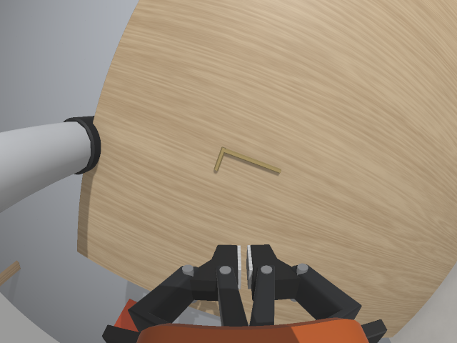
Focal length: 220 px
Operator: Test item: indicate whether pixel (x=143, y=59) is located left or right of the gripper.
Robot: It's left for pixel (x=143, y=59).
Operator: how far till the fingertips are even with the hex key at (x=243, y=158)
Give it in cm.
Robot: About 18.6 cm, forward only.
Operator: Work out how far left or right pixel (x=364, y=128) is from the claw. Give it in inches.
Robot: Approximately 7.1 in to the right.
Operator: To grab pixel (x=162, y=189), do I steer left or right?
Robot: It's left for pixel (x=162, y=189).
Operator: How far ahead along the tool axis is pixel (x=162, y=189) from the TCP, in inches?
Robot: Around 7.6 in to go.
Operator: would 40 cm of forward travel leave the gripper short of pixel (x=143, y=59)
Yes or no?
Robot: no
